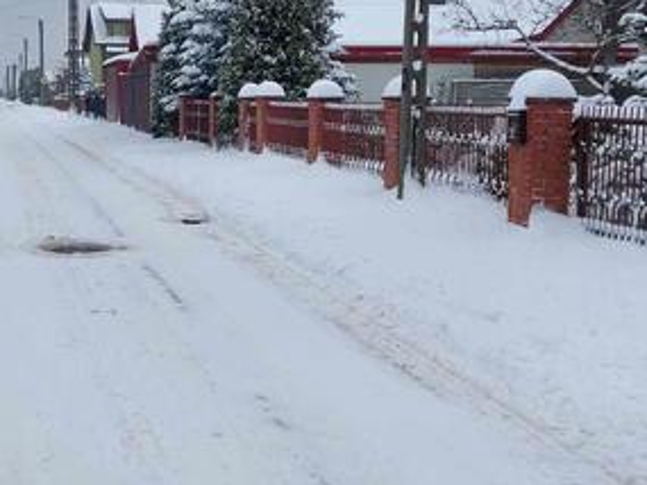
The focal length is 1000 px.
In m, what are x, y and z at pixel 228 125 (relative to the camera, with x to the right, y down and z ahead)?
(-2.39, -2.93, 24.78)

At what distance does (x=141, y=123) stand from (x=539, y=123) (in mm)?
30171

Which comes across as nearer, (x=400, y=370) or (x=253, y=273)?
(x=400, y=370)

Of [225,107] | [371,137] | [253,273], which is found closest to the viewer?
[253,273]

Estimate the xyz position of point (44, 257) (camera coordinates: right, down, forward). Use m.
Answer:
(-2.76, 0.15, 9.64)

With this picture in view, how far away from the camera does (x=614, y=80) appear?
16053mm

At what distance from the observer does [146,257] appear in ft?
32.4

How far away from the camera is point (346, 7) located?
131ft

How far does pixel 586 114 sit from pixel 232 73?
14.6 m

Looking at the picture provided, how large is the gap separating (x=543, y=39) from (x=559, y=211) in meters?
26.6

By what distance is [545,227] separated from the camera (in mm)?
10518

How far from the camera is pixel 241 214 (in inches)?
524

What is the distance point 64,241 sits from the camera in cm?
1067

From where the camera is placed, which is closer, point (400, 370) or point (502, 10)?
point (400, 370)

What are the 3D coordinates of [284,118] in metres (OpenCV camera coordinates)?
(-0.80, -2.54, 20.43)

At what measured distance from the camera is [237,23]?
2362 cm

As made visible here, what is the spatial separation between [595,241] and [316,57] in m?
14.5

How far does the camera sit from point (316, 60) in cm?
2355

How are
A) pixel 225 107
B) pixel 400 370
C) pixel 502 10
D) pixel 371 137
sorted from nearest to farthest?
1. pixel 400 370
2. pixel 371 137
3. pixel 225 107
4. pixel 502 10

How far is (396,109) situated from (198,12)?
48.6 ft

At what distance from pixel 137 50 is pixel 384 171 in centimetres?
3129

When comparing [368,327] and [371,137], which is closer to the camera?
[368,327]

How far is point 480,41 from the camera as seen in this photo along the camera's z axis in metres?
35.0
